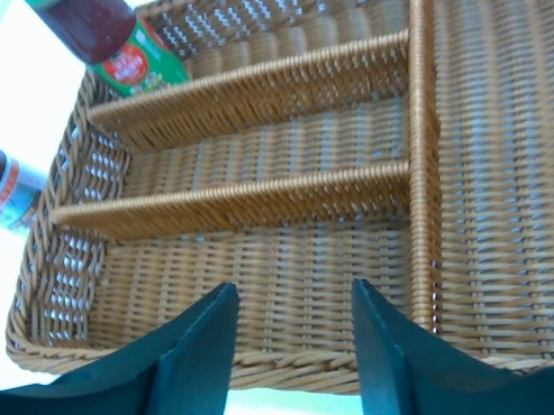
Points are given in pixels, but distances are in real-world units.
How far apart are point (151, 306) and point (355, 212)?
0.160 meters

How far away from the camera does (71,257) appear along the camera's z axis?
33.2cm

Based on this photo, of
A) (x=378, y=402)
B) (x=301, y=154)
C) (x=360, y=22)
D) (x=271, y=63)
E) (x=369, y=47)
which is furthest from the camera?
(x=360, y=22)

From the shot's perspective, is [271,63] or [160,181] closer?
[271,63]

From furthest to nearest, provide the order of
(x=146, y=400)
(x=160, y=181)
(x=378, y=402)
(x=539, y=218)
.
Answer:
1. (x=160, y=181)
2. (x=539, y=218)
3. (x=378, y=402)
4. (x=146, y=400)

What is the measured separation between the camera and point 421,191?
198mm

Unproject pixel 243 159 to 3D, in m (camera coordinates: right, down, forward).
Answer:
(-0.024, -0.035, 0.331)

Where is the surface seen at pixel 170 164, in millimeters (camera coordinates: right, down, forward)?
(-86, -35, 369)

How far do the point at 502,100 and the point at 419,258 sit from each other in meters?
0.130

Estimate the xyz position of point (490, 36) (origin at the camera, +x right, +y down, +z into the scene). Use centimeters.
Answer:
(13.5, -10.8, 27.4)

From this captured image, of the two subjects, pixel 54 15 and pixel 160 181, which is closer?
pixel 54 15

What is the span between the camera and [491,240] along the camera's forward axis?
0.225 meters

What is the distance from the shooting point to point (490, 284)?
216 mm

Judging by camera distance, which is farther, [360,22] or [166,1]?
[166,1]

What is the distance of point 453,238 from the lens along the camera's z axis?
23.4 centimetres

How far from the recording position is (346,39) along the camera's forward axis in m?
0.330

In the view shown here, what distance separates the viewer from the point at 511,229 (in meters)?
0.222

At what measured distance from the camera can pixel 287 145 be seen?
316 mm

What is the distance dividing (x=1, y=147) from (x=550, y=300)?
56.2cm

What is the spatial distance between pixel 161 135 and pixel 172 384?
0.303 m

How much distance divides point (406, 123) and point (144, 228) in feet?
0.630

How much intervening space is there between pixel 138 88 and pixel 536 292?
0.959ft

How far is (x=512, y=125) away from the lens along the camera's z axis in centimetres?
24.5
